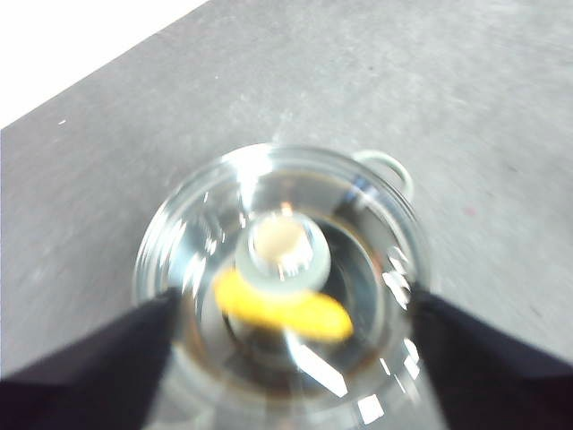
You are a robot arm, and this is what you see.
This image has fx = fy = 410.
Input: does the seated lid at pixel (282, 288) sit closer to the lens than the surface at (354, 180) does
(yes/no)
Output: Yes.
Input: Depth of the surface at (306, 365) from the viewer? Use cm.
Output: It's 37.4 cm away.
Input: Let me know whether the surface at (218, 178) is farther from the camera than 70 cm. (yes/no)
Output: No.
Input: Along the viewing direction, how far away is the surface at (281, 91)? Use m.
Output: Maybe 0.585 m.
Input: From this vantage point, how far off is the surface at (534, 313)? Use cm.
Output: Approximately 44.8 cm.
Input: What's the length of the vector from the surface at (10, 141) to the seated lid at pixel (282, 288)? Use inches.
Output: Looks like 19.3 in.
